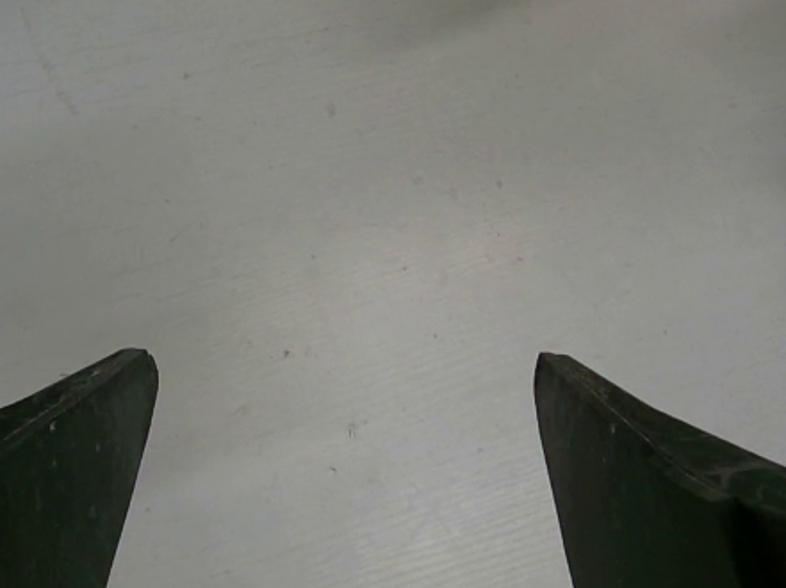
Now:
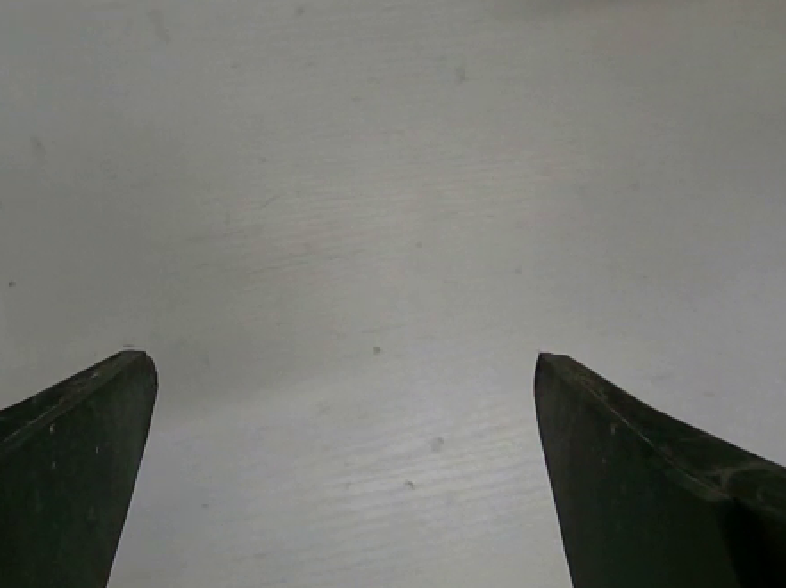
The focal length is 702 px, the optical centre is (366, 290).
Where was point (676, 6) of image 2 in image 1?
[510, 29]
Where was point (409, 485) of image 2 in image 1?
[333, 470]
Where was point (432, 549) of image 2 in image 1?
[363, 527]
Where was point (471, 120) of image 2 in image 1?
[345, 145]
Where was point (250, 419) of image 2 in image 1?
[180, 427]
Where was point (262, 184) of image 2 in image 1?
[169, 222]
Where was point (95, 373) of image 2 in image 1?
on the gripper
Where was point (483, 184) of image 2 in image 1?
[363, 197]
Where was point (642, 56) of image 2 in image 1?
[487, 73]
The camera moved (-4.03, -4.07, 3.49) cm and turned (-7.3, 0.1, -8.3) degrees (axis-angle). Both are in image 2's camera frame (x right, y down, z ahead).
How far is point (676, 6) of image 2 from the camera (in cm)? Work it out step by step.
In image 1: (510, 29)
Lens distortion: small
Without the rotation = (510, 29) rotated by (7.3, -0.1, 8.3) degrees = (562, -53)
Disparity in x = 562 - 676 = -114 px
Pixels from centre = 562 - 366 = 196 px
Depth = (focal length * move right - pixels from centre * move ahead) / disparity = (702 * (-4.03) - 196 * 3.49) / (-114) = (-2829.06 - 684.04) / (-114) = -3513.1 / (-114) = 30.8 cm
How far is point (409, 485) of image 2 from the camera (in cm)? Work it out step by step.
In image 1: (333, 470)
Lens distortion: small
Without the rotation = (333, 470) rotated by (7.3, -0.1, 8.3) degrees = (314, 371)
Disparity in y = 371 - 485 = -114 px
Pixels from centre = 371 - 290 = 81 px
Depth = (focal length * move down - pixels from centre * move ahead) / disparity = (702 * (-4.07) - 81 * 3.49) / (-114) = (-2857.14 - 282.69) / (-114) = -3139.83 / (-114) = 27.5 cm
